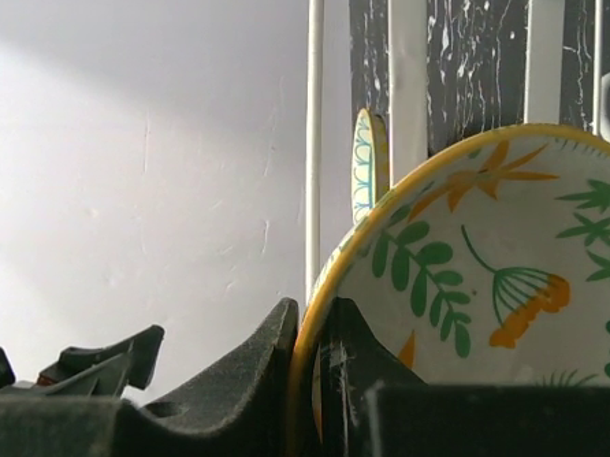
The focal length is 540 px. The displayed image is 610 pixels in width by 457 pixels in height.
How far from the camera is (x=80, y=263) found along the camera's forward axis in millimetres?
875

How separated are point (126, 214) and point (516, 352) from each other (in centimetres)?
78.4

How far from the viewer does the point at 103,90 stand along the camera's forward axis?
0.849 meters

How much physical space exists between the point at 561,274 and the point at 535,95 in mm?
75

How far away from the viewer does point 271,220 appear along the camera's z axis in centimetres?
89.4

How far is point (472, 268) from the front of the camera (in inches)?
6.67

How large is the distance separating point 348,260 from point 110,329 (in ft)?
2.781

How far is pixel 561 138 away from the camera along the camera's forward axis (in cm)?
13.9

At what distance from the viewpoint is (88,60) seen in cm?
84.2

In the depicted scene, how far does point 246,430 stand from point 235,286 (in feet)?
2.755

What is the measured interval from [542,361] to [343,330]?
0.314 ft

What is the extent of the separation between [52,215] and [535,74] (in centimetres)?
81.8

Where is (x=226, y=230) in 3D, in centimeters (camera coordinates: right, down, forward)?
(-12.7, 0.4, 88.9)

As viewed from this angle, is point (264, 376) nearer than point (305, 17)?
Yes

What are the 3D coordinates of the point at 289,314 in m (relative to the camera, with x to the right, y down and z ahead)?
(-0.004, 0.021, 0.130)

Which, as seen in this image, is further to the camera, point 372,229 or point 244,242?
point 244,242

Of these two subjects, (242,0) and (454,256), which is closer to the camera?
(454,256)

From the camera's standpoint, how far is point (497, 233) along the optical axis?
165 millimetres

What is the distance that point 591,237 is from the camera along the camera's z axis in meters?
0.159

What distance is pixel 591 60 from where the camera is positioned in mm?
248

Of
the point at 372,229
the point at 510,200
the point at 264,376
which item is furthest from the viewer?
the point at 510,200

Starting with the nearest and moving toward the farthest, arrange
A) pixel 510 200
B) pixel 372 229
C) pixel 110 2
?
1. pixel 372 229
2. pixel 510 200
3. pixel 110 2

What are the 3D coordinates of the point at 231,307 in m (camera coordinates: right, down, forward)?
(-0.121, 0.131, 0.903)
